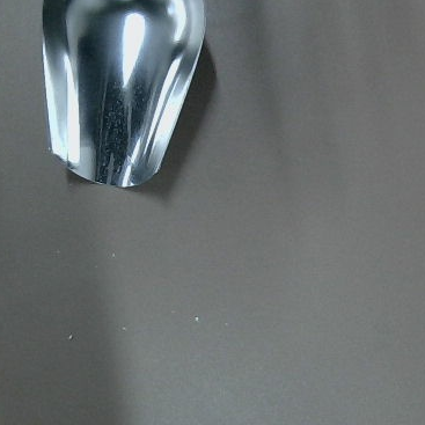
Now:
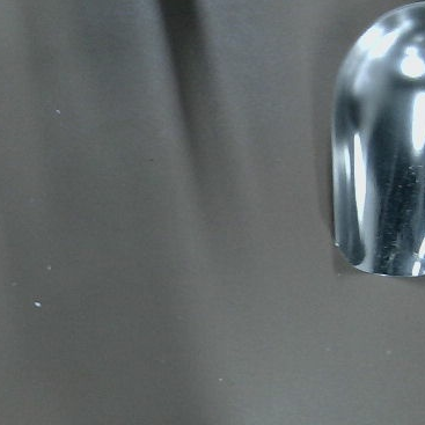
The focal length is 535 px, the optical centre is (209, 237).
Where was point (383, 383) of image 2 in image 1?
[108, 283]
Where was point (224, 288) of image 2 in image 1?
out of view
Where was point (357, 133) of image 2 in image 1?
[68, 47]
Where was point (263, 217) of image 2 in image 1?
[2, 128]
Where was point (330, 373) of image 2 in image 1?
[60, 273]
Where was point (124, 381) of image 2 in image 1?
out of view
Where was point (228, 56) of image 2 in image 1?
out of view
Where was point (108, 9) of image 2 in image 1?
out of view
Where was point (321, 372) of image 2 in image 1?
[52, 272]
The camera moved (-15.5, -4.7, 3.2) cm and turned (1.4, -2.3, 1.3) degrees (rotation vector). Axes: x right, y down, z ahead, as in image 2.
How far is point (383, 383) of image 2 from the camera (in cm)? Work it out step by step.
In image 1: (108, 283)
Lens distortion: small
With the camera's turn undone = (108, 283) rotated by (-1.4, 2.3, -1.3) degrees = (131, 298)
Disparity in x = 131 - 383 = -252 px
Pixels from centre = 131 - 209 = -78 px
Depth = (focal length × move right - pixels from centre × move ahead) / disparity = (535 × (-15.5) - (-78) × 3.2) / (-252) = (-8292.5 - (-249.6)) / (-252) = -8042.9 / (-252) = 31.9 cm
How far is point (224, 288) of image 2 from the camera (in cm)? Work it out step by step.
In image 1: out of view, so can't triangulate
Estimated depth ≈ 32.4 cm
